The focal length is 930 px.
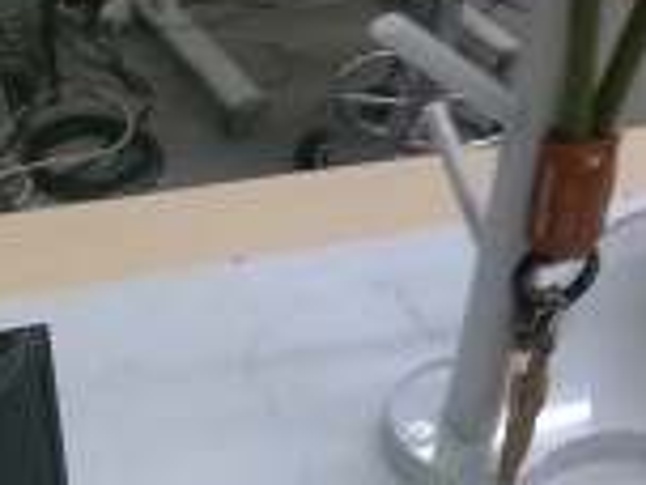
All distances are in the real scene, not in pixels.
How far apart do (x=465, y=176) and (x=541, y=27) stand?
0.07 metres

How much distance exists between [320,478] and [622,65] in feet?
0.54

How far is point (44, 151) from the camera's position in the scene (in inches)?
62.18

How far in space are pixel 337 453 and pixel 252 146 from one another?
1.36 meters

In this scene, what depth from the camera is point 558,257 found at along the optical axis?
245 mm

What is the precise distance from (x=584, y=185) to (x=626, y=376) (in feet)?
0.43

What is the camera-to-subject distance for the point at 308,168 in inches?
62.79

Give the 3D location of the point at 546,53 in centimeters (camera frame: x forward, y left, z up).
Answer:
(22.3, -5.4, 4.6)

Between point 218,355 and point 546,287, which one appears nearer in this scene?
point 546,287

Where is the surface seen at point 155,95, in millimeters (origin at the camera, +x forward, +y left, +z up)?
(1759, 301, 265)

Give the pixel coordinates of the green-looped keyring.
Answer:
[554,248]

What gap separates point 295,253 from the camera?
0.40 meters

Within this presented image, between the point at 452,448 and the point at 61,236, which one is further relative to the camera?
the point at 61,236

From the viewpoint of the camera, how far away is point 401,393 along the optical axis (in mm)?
319

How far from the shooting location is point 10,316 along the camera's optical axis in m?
0.35

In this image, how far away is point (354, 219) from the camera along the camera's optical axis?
17.55 inches

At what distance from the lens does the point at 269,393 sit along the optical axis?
1.092 feet

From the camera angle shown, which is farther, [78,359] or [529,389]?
[78,359]
